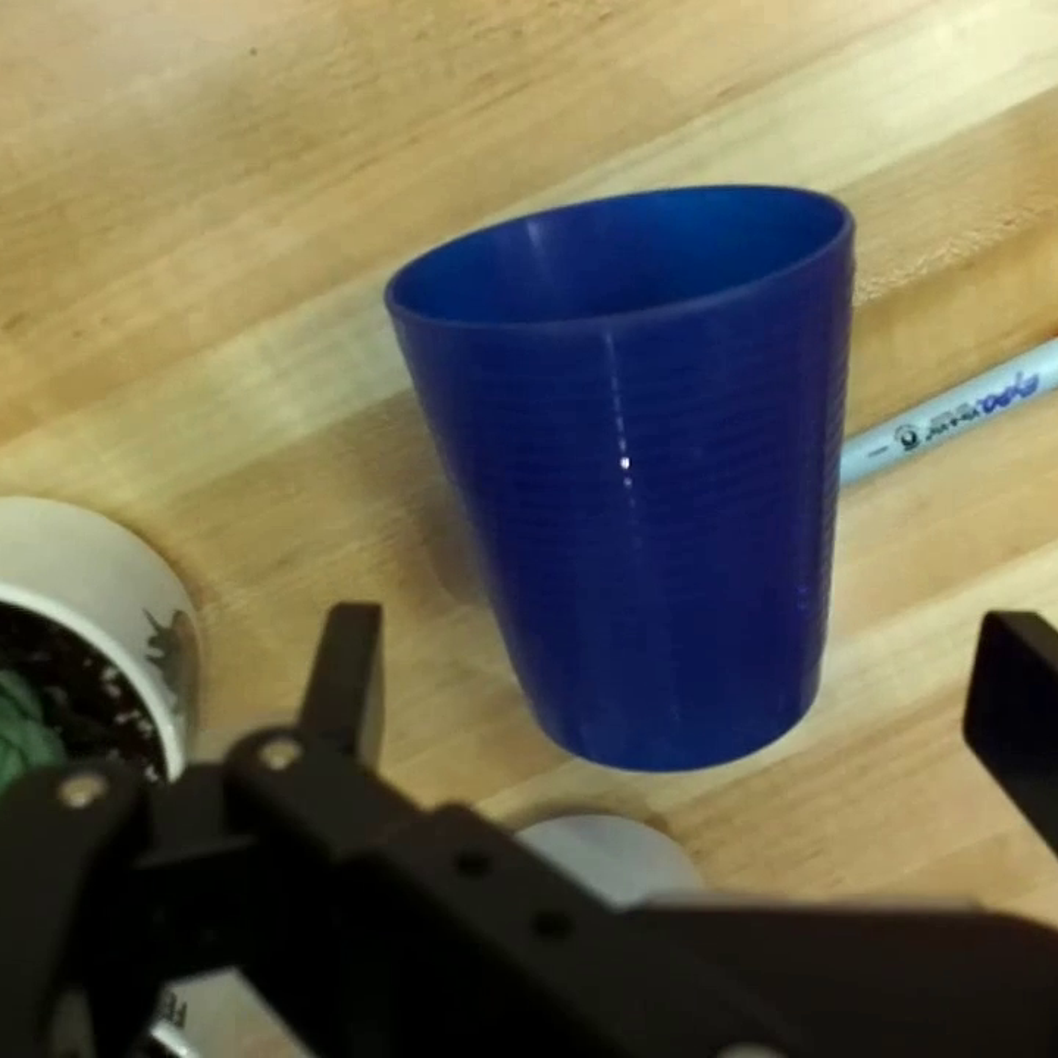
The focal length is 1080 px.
In the real world, how wide is the dark blue cup (cm)? Answer in JSON.
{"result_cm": 6.8}
Order the dark blue cup and the red-capped white marker by distance to the camera: which is closest? Answer in JSON.
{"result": "dark blue cup"}
How long does the dark blue cup measure from end to end (cm)? Answer in JSON.
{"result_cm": 11.2}
